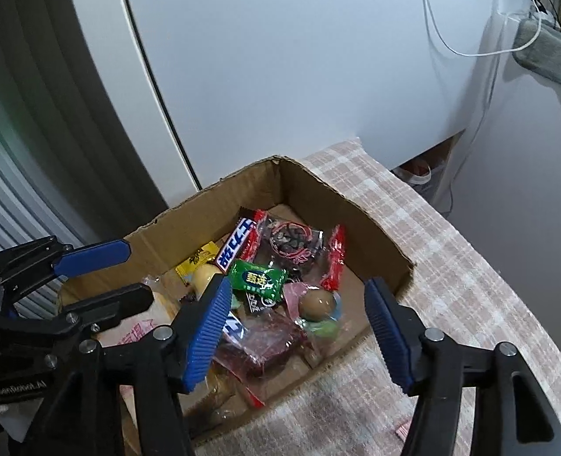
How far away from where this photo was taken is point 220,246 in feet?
0.856

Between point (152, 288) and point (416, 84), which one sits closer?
point (152, 288)

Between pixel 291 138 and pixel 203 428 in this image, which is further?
pixel 291 138

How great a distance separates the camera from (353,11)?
0.218 metres

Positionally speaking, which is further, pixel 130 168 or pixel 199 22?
pixel 130 168

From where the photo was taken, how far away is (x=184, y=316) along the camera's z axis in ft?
0.292

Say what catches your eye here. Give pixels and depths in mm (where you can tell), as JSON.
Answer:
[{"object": "tablecloth", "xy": [447, 259], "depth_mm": 218}, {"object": "red-edged clear packet", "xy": [294, 242]}, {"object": "white cable", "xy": [466, 54]}, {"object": "open cardboard box", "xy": [386, 237], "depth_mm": 174}, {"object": "white cabinet", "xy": [294, 44], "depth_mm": 226}, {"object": "green candy pack", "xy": [256, 279], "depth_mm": 207}]

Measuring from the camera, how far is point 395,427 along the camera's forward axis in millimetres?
146

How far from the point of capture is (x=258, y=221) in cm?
23.8

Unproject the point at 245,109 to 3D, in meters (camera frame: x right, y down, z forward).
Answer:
(-0.037, -0.120, 0.256)

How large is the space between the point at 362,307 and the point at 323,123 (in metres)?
0.227

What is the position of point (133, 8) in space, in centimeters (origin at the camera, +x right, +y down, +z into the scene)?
(-11.8, -16.5, 13.3)

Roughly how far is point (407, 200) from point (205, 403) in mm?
262

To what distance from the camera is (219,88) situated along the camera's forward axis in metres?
0.226

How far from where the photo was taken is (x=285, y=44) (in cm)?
22.2

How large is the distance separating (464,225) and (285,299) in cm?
72.6

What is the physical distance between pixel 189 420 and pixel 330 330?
125 millimetres

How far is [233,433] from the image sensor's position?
0.523ft
